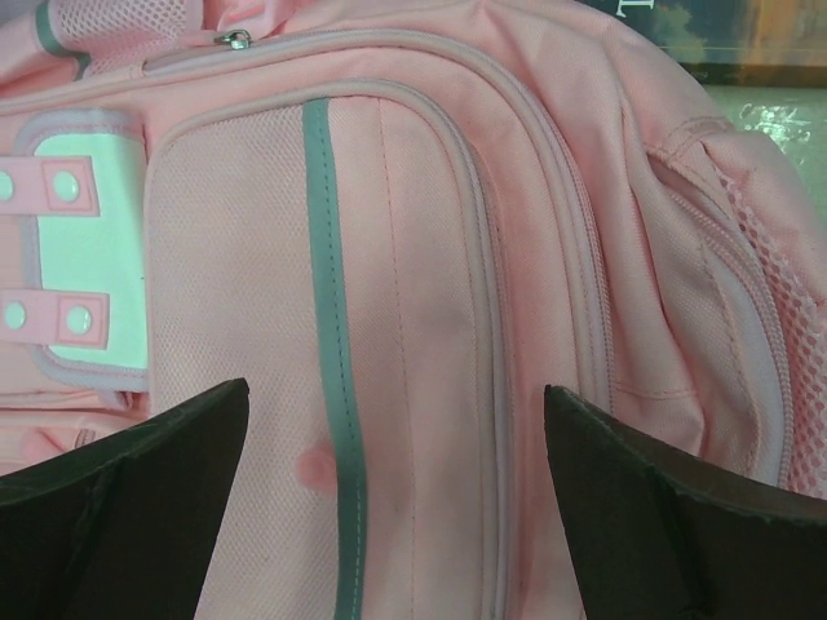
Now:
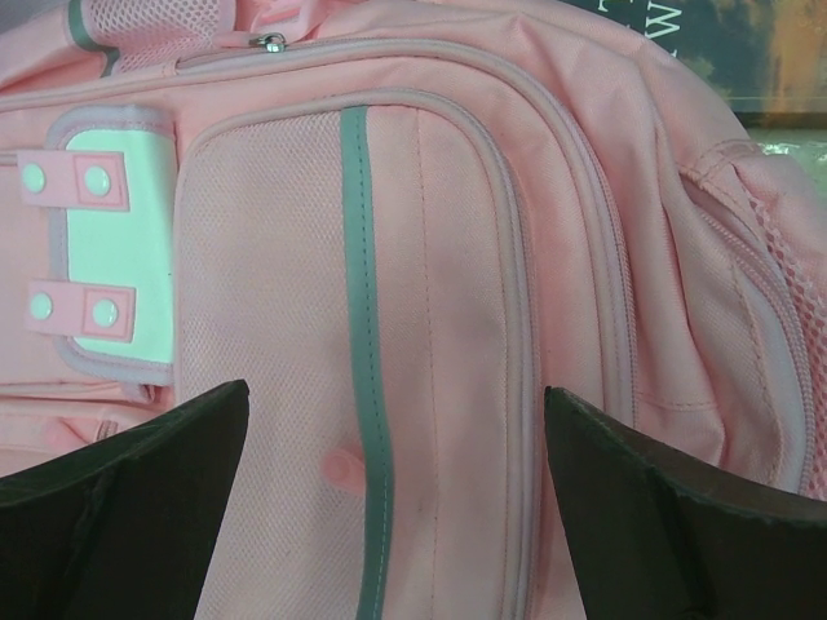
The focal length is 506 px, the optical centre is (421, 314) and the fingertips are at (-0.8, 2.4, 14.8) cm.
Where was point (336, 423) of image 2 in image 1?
[310, 423]
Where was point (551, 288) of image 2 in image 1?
[521, 277]
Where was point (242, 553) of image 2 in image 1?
[220, 560]
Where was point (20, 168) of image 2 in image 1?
out of view
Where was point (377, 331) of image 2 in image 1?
[347, 327]
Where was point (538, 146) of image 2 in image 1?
[505, 132]
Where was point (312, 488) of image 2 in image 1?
[288, 491]
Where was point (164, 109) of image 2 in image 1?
[132, 111]
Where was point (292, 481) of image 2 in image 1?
[269, 484]
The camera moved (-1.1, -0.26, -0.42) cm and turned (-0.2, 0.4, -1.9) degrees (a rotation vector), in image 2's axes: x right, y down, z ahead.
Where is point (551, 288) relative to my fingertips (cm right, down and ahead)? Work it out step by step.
Match in image 1: (521, 277)
Lens distortion: small
With the camera's turn undone = (521, 277) rotated by (0.2, -0.4, 1.9) degrees = (519, 279)
Shift in x = 519 - 551 = -32 px
Pixels from centre = 519 - 421 = 98 px
Depth = (focal length * move right - pixels from centre * move ahead) / shift = (506 * (-1.1) - 98 * (-0.42)) / (-32) = (-556.6 - (-41.16)) / (-32) = -515.44 / (-32) = 16.1 cm
Right of the camera = (x - centre x) * depth / focal length = (551 - 421) * 16.1 / 506 = 4.1 cm
Down from the camera = (y - centre y) * depth / focal length = (288 - 314) * 16.1 / 506 = -0.8 cm
From the fingertips = (right, down, depth) - fingertips = (4.1, -0.8, 16.1) - (-0.8, 2.4, 14.8) = (4.9, -3.2, 1.3) cm
Would closing now pinch that exact spot? no
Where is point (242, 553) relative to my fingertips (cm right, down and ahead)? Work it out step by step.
Match in image 1: (220, 560)
Lens distortion: small
With the camera's turn undone = (220, 560) rotated by (0.2, -0.4, 1.9) degrees = (208, 552)
Shift in x = 208 - 242 = -34 px
Pixels from centre = 208 - 421 = -213 px
Depth = (focal length * move right - pixels from centre * move ahead) / shift = (506 * (-1.1) - (-213) * (-0.42)) / (-34) = (-556.6 - 89.46) / (-34) = -646.06 / (-34) = 19.0 cm
Right of the camera = (x - centre x) * depth / focal length = (242 - 421) * 19.0 / 506 = -6.7 cm
Down from the camera = (y - centre y) * depth / focal length = (553 - 314) * 19.0 / 506 = 9.0 cm
From the fingertips = (right, down, depth) - fingertips = (-6.7, 9.0, 19.0) - (-0.8, 2.4, 14.8) = (-5.9, 6.6, 4.2) cm
Would closing now pinch that exact spot? no
